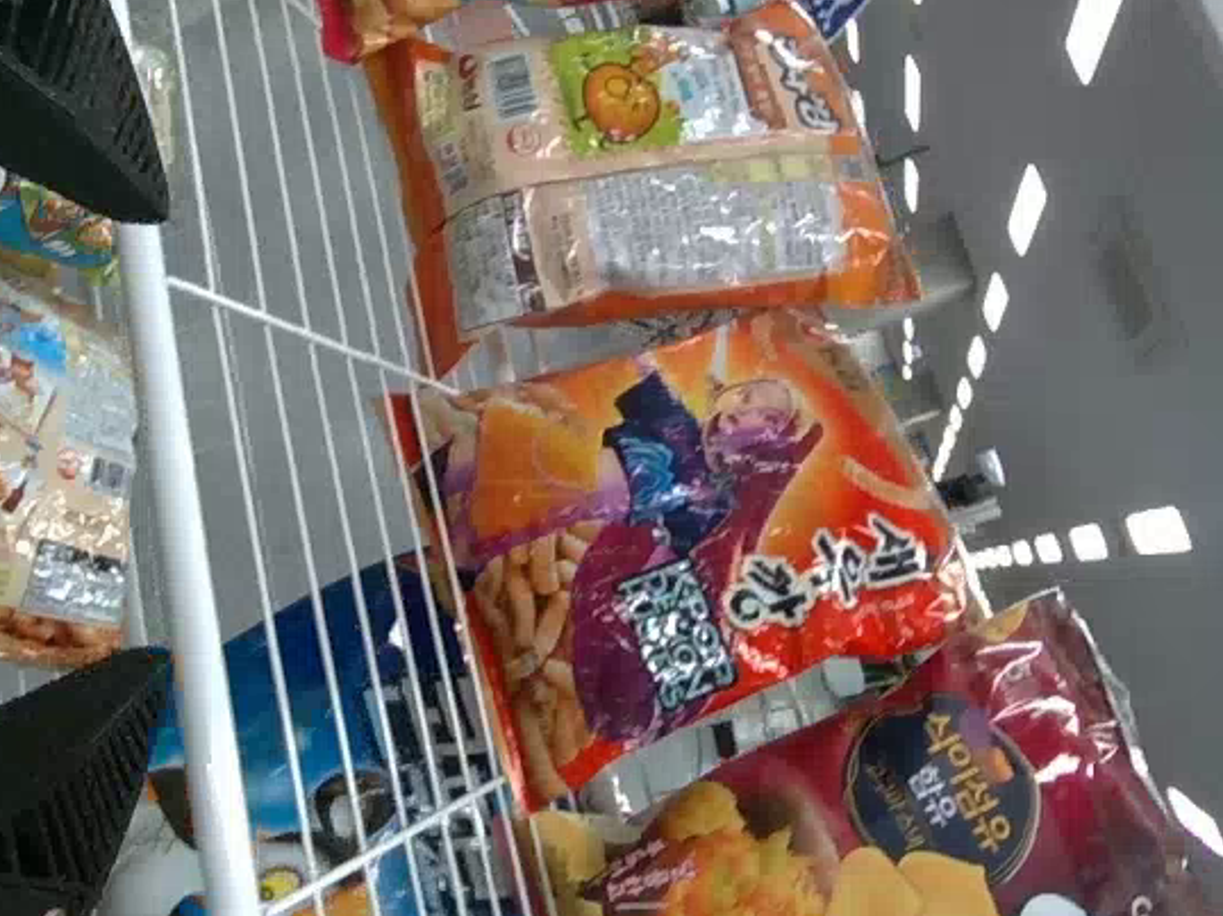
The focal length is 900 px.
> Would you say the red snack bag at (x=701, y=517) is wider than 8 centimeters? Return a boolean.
True
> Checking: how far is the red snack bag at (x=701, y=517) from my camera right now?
35.4 centimeters.
